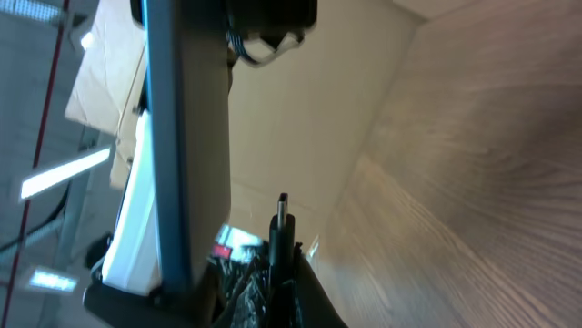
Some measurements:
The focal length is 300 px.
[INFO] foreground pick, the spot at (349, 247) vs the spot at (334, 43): the spot at (349, 247)
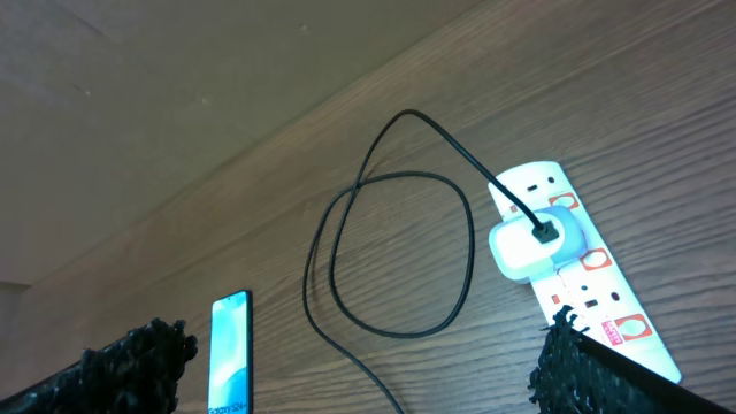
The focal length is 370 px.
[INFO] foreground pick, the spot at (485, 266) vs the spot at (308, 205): the spot at (485, 266)
